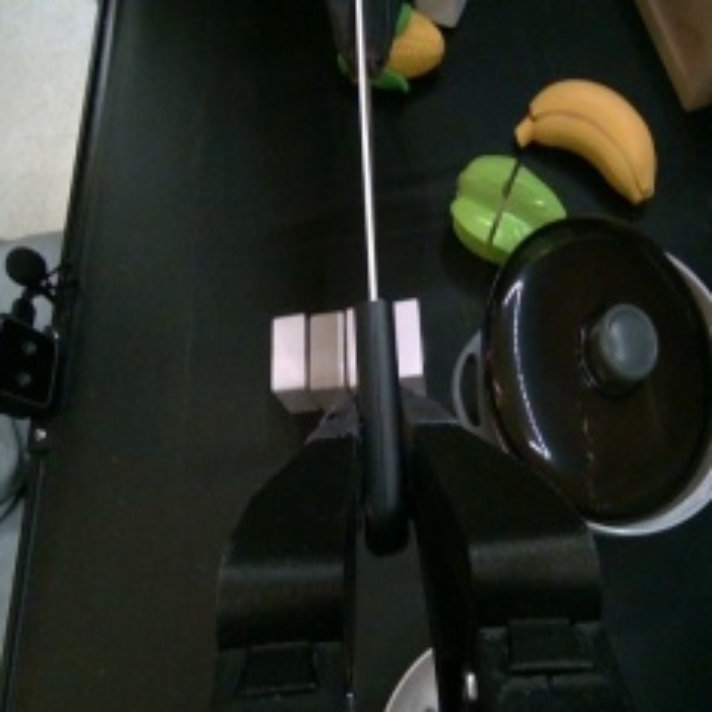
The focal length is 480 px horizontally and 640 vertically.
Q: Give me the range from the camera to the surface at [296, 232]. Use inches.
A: 14.4 in
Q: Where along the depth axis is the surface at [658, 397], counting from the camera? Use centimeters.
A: 22.2 cm
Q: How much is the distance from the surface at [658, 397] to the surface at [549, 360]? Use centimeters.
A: 5.2 cm
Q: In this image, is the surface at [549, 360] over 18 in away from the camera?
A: no
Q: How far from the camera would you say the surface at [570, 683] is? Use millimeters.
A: 66 mm
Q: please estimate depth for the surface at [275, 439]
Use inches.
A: 12.6 in
